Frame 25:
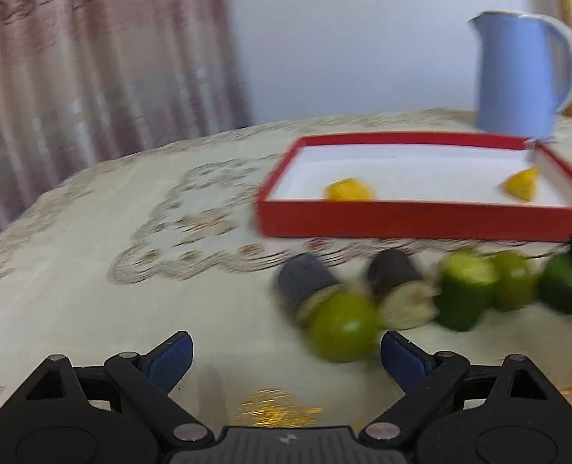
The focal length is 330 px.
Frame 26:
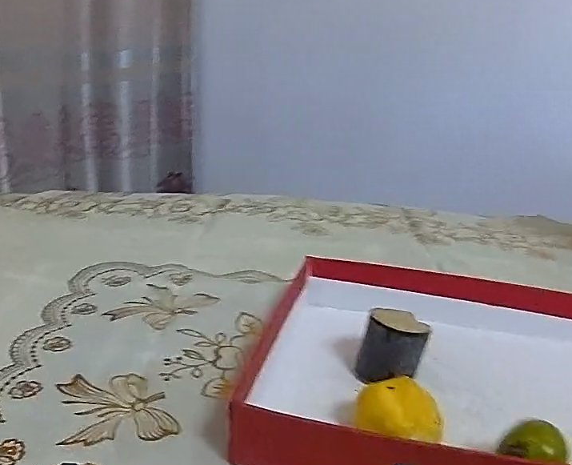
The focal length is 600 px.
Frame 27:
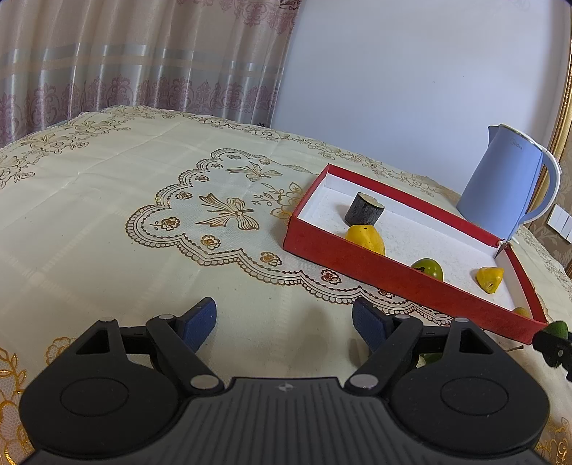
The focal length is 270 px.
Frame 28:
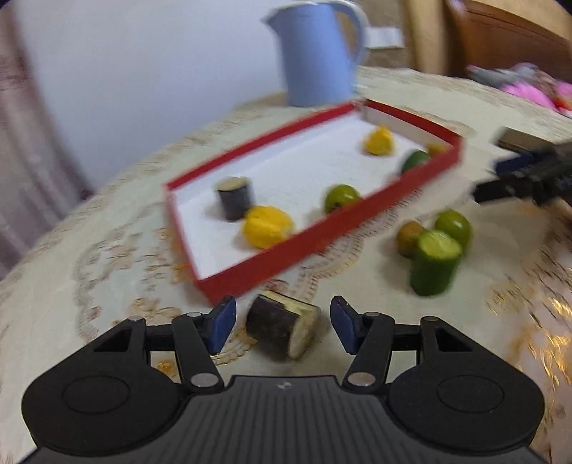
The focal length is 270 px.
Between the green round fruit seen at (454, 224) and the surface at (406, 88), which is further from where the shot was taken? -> The surface at (406, 88).
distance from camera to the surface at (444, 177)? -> 0.245 meters.
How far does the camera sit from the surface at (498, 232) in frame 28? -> 0.176 meters.
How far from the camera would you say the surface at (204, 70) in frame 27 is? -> 0.843 meters.
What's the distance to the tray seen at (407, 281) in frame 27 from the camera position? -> 0.208 meters.
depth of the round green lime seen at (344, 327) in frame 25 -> 0.140 meters.
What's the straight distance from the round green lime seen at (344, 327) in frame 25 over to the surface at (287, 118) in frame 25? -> 1.274 meters.
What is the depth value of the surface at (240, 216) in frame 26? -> 0.584 meters.
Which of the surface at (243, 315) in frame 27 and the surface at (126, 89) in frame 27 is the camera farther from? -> The surface at (126, 89) in frame 27.
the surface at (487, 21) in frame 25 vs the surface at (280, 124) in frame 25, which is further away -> The surface at (280, 124) in frame 25.
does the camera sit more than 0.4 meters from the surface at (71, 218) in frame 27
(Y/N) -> N.
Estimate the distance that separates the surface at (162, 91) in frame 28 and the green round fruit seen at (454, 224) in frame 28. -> 1.131 meters.
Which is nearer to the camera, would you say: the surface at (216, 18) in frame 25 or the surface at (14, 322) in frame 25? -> The surface at (14, 322) in frame 25.
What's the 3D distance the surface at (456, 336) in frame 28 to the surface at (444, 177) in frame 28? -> 0.230 meters.
